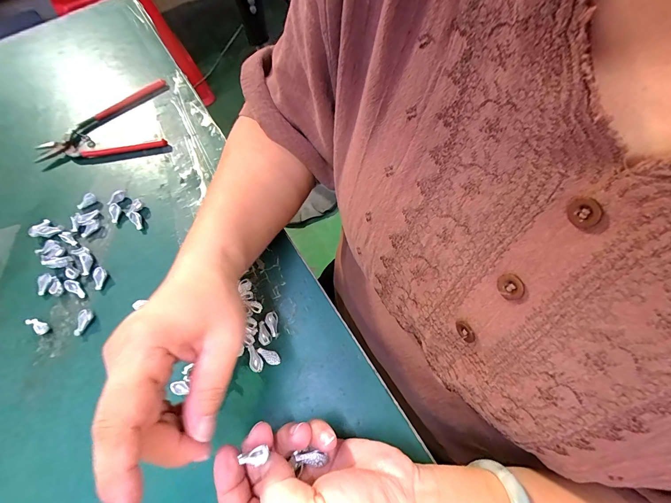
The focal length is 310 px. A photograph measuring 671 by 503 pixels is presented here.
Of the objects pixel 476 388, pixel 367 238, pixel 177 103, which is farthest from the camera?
pixel 177 103

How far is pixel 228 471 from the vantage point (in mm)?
183

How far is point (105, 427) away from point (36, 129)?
0.441 metres

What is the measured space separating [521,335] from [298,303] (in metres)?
0.180

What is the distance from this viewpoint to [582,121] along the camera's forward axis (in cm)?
12.2

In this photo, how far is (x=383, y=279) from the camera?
0.225 meters

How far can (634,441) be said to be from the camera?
132mm

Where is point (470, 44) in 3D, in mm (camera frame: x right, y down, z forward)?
(63, -97, 147)

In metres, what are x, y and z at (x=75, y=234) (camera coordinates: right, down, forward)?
(-0.266, -0.018, 0.320)

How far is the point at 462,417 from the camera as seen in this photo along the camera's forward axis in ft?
0.842

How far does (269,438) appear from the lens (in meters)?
0.191

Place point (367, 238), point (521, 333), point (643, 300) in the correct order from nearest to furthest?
point (643, 300)
point (521, 333)
point (367, 238)

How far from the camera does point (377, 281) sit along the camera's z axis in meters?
0.234

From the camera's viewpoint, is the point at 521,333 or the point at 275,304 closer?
the point at 521,333

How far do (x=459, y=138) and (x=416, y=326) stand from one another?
121mm

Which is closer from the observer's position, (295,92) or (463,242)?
(463,242)

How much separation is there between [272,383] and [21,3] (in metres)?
1.862

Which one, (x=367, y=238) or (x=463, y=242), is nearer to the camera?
(x=463, y=242)

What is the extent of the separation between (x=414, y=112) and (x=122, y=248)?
0.998ft

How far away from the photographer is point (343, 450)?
201 mm

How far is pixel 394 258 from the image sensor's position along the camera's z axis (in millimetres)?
205

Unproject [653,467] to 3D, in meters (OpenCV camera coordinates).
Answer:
(0.138, 0.094, 0.136)

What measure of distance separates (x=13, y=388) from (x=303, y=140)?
1.081ft
